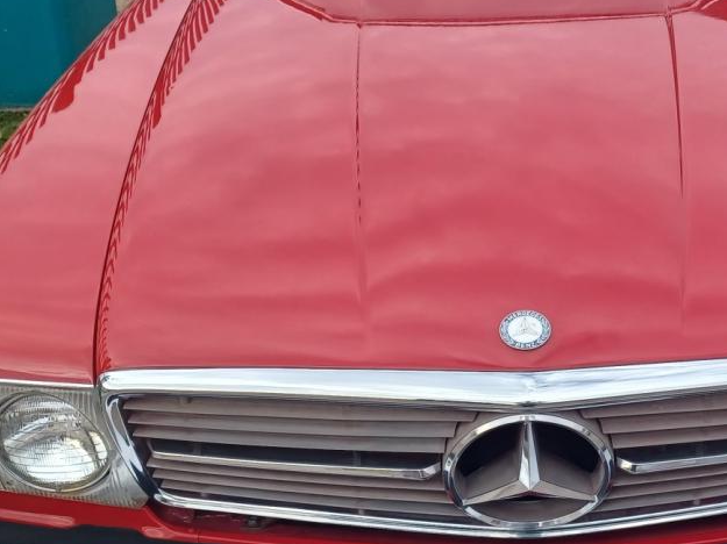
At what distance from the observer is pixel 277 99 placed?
7.42ft

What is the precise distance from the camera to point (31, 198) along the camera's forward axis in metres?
2.13

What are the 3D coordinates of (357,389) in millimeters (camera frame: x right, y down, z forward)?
(-5, 163, 1669)

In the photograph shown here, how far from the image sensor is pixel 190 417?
180cm

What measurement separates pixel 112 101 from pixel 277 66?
330 mm

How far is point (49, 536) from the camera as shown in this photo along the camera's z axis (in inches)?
75.6

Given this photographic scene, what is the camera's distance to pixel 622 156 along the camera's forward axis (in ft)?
6.45

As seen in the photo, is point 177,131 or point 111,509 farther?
point 177,131

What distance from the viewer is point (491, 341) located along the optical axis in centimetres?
167

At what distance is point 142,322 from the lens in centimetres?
181

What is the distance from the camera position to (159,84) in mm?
2435

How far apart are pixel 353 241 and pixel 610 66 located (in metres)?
0.70

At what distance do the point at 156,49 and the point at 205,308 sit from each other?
982mm

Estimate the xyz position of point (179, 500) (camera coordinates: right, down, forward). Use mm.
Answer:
(-273, 345, 1864)

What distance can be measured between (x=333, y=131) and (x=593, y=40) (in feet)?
1.94

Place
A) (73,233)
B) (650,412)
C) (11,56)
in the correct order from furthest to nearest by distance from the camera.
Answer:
(11,56) → (73,233) → (650,412)

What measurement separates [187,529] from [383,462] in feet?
1.10

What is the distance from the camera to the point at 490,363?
165cm

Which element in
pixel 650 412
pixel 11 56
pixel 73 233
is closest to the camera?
pixel 650 412

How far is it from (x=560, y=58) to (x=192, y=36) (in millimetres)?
820

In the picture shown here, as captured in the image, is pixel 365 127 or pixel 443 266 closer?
pixel 443 266

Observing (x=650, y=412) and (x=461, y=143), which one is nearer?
(x=650, y=412)

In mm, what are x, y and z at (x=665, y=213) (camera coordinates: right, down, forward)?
(477, -93, 1837)
